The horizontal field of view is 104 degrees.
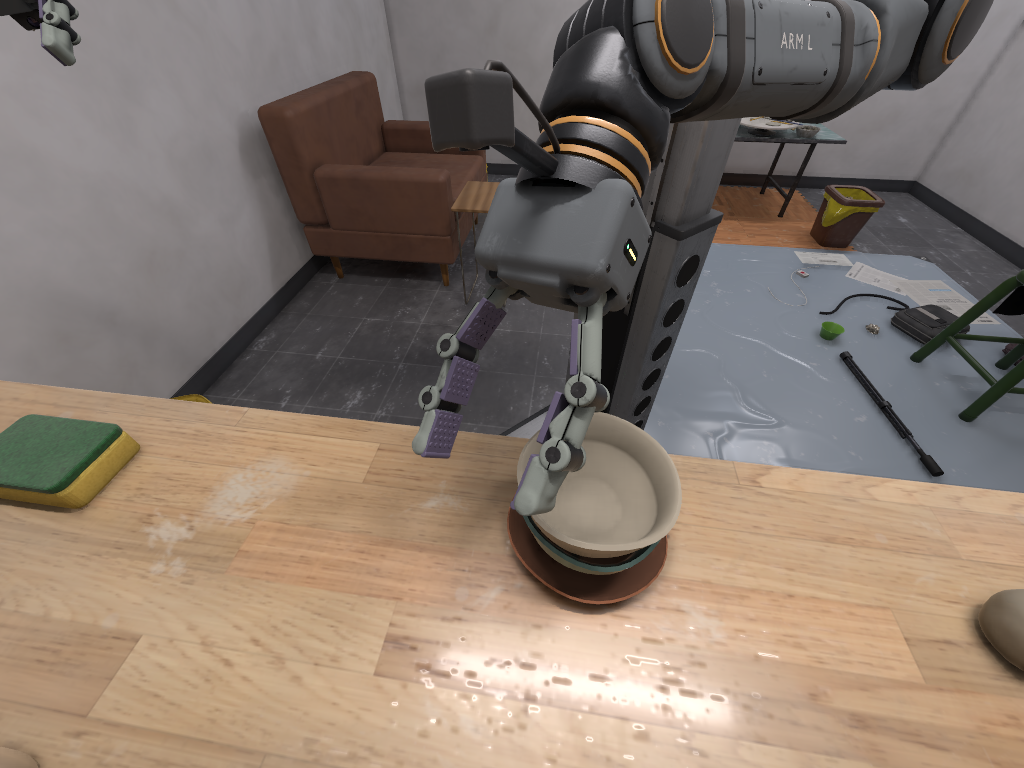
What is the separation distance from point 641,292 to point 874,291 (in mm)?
2313

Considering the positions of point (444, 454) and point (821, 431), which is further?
point (821, 431)

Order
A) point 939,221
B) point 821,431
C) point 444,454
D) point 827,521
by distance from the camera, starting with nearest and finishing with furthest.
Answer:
point 444,454, point 827,521, point 821,431, point 939,221

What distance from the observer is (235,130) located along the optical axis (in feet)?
5.614

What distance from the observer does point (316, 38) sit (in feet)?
7.114

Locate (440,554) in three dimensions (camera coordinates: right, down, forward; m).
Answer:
(-0.053, 0.126, 0.298)

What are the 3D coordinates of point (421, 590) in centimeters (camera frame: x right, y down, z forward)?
(-6.3, 14.4, 28.0)

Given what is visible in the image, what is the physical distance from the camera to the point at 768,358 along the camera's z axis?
1813 mm

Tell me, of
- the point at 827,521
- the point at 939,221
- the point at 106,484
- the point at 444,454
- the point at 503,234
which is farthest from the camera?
the point at 939,221

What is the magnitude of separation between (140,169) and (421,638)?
1840 millimetres

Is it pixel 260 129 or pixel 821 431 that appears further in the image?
pixel 260 129

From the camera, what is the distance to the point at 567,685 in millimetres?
242

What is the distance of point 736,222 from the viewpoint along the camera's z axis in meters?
2.806

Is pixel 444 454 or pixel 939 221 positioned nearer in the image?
pixel 444 454

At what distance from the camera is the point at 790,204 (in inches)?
119.12

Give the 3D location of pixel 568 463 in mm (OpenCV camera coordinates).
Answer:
(26, 36, 182)

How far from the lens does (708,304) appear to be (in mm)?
2113

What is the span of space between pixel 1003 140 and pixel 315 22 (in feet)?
13.705

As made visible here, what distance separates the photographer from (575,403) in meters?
0.183

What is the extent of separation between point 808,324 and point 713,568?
2.195m

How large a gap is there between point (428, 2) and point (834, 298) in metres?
3.257

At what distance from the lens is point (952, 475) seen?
1.384m

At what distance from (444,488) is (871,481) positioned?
1.180 feet
